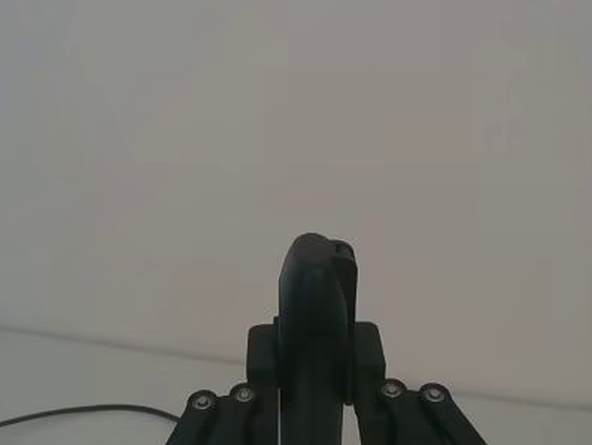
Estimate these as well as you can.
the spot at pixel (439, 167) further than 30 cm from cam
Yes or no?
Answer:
yes
